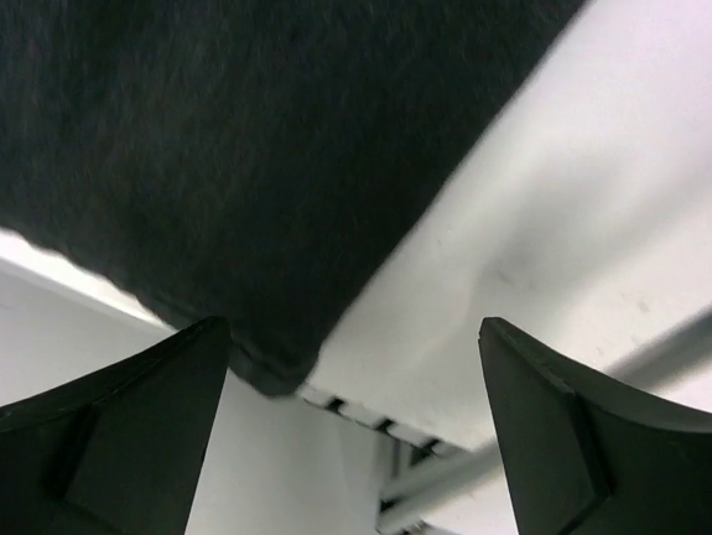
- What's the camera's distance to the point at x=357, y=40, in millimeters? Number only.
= 109
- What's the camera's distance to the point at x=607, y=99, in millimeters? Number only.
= 112
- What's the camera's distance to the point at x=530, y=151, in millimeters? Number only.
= 123
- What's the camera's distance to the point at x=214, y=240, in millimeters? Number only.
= 152
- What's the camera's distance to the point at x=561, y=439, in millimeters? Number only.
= 87
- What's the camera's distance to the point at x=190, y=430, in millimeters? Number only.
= 120
